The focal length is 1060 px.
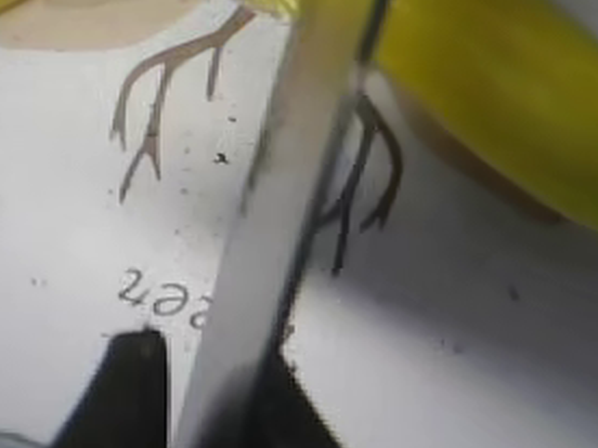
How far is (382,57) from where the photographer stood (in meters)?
0.217

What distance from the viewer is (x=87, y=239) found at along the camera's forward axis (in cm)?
25.4

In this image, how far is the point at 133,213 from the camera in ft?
0.828

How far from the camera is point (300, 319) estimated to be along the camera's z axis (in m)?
0.253

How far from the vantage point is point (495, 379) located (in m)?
0.252

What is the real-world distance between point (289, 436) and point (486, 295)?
16.0cm

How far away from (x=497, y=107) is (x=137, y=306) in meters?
0.098

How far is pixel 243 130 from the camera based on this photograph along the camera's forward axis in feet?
0.811

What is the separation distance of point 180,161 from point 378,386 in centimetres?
6.9

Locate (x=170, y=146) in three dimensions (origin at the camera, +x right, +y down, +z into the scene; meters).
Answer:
(-0.030, -0.018, 0.249)

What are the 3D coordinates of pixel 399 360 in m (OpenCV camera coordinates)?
(0.023, 0.031, 0.253)

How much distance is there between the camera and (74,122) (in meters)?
0.250

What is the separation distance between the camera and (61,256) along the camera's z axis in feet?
0.838

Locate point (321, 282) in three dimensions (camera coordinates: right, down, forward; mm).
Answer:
(5, 13, 252)

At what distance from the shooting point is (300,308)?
9.95 inches

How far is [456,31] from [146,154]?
0.081 metres

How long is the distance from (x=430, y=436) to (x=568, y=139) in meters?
0.081

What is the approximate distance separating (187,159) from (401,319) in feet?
0.202
